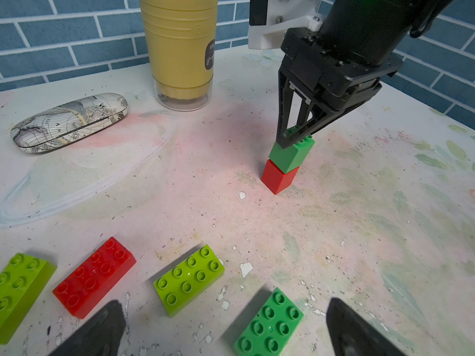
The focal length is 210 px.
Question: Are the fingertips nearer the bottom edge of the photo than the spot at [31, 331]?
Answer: no

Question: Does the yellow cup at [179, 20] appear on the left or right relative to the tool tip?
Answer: left

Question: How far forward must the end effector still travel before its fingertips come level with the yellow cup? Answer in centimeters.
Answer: 28.0

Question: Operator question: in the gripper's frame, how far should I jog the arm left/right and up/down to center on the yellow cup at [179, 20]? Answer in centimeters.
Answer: 6.0 left, 14.5 up

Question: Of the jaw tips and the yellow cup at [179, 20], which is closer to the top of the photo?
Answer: the yellow cup at [179, 20]

